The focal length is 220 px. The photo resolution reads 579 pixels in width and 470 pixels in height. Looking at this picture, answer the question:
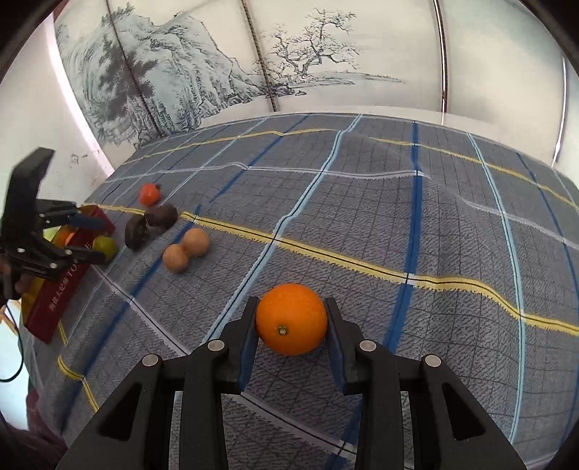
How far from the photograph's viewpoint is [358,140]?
0.888ft

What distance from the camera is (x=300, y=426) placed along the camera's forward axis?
0.087m

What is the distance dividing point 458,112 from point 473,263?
0.549 m

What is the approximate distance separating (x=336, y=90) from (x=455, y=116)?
0.317 m

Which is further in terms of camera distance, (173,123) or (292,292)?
(173,123)

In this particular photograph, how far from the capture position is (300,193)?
0.215 metres

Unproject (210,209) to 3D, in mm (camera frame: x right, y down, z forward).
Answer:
(-88, -39, 231)

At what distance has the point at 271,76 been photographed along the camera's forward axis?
19.87 inches

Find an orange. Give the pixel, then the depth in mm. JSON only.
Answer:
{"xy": [291, 320], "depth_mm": 90}

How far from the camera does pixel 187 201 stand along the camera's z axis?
0.258 m

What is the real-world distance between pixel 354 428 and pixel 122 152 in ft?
4.091

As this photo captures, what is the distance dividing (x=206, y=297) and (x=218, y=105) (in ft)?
2.260

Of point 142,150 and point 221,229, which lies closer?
point 221,229

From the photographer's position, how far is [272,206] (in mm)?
210

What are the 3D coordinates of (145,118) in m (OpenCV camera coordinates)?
(-0.582, -0.511, 0.648)

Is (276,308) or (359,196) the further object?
(359,196)

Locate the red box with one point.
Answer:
(69, 286)

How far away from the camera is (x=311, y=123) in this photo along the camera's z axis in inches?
13.98

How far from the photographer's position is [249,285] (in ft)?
0.511
